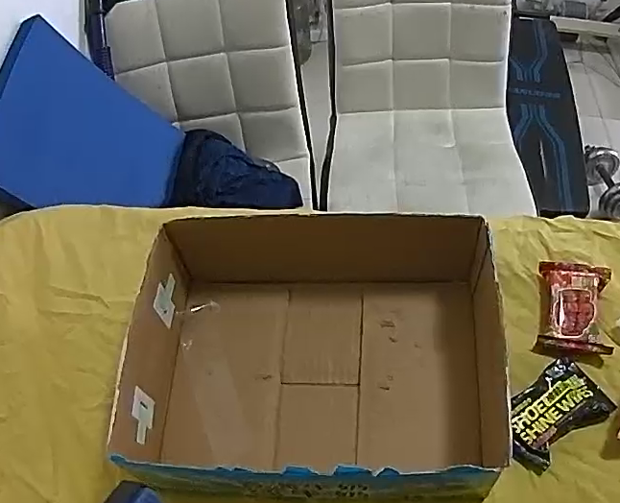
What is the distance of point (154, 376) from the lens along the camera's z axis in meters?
0.556

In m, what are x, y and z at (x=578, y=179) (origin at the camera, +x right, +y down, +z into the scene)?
(0.737, -0.215, 1.509)

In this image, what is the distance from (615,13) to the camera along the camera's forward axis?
198.0 cm

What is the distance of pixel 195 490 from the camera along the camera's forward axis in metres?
0.509

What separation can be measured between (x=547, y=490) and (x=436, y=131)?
35.73 inches

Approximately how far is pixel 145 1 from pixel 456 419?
3.000 feet

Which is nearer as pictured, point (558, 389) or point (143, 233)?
point (558, 389)

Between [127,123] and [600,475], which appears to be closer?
[600,475]

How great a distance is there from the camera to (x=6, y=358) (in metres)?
0.615

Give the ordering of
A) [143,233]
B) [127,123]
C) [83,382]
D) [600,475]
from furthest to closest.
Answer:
[127,123], [143,233], [83,382], [600,475]

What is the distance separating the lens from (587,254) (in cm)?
63.2

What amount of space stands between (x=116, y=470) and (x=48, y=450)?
8.5cm

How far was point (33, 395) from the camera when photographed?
1.929 feet

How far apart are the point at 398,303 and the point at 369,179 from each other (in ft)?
1.921

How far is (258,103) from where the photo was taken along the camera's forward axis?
1.150 metres

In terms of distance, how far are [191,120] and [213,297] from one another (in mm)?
626

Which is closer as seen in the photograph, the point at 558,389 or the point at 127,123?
the point at 558,389

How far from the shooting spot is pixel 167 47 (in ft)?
3.506

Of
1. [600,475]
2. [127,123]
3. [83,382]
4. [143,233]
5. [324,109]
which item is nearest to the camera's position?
[600,475]

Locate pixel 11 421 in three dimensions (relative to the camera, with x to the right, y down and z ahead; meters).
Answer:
(-0.336, 0.175, 0.569)

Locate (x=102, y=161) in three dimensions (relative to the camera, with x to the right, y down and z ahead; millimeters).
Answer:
(-354, -155, 947)

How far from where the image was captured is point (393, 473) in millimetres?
406

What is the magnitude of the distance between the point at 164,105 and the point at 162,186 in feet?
0.612
